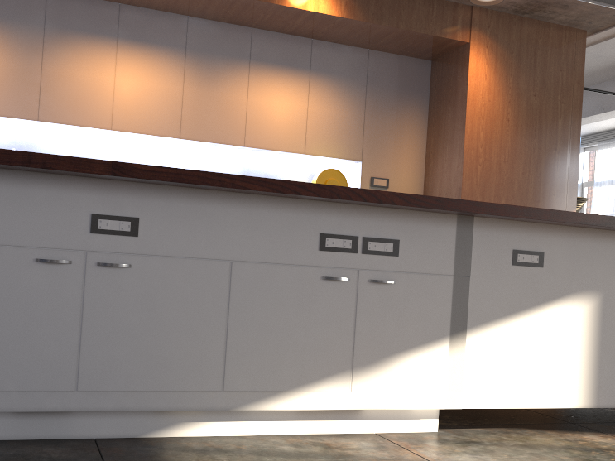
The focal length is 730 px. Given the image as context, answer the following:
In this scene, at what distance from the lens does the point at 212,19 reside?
5.41 metres

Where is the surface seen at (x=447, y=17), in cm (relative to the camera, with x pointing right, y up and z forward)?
(104, 158, 554)

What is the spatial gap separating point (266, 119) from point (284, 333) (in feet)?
10.1

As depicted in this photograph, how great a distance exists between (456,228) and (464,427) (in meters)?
0.89

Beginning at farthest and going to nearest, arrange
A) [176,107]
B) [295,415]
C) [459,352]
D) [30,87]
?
[176,107], [30,87], [459,352], [295,415]

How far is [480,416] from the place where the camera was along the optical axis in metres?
3.47

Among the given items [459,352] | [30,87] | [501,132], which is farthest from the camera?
[501,132]

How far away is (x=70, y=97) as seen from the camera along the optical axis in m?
5.05

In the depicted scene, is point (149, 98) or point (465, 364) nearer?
point (465, 364)

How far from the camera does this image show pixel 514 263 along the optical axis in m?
3.15

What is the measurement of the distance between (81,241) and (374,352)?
120 cm

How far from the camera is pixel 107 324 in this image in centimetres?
252

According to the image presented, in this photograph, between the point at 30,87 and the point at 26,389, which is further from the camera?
the point at 30,87

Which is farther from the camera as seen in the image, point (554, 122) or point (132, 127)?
point (554, 122)

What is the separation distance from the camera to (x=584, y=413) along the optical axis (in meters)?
3.76

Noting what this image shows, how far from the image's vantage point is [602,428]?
3384mm

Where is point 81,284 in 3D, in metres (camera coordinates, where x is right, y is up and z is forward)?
(-0.77, -0.18, 2.49)

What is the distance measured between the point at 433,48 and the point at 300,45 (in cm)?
104

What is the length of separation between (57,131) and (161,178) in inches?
121

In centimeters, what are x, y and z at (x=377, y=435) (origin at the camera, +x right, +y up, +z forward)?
(28, -82, 290)

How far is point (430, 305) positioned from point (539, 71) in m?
3.47

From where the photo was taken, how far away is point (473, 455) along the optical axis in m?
2.67

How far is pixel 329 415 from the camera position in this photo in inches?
113
